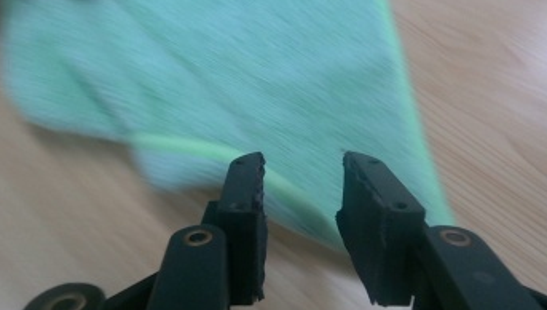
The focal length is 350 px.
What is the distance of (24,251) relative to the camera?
0.154 m

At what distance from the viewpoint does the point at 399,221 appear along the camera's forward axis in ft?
0.237

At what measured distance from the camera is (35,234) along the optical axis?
157mm

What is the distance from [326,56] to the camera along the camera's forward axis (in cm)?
19.2

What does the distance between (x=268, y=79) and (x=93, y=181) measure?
102mm

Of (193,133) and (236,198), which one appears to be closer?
(236,198)

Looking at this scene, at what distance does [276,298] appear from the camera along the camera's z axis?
0.142 m

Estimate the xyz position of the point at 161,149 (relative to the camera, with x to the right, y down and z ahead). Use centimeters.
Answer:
(-5.4, -0.3, 17.0)

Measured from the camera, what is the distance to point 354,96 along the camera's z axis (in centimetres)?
18.2

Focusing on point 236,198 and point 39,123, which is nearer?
point 236,198

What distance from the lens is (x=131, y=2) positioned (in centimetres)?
21.2

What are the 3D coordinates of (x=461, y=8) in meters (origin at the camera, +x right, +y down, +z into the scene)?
(0.113, -0.088, 0.208)

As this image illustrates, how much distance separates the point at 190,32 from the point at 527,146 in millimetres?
186

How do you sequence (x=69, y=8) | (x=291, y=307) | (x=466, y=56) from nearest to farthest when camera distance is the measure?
(x=291, y=307) → (x=466, y=56) → (x=69, y=8)

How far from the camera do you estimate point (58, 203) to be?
16.3 cm

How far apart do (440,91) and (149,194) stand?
157 millimetres

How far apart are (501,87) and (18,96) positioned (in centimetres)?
25.5

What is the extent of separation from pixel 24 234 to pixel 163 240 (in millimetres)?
65

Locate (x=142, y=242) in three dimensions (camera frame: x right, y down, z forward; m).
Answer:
(-0.058, 0.039, 0.154)

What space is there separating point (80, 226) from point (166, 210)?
0.040 metres

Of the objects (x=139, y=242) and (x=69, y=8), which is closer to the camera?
(x=139, y=242)

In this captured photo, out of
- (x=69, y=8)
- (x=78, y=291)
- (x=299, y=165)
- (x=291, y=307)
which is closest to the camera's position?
(x=78, y=291)

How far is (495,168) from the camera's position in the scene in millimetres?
162
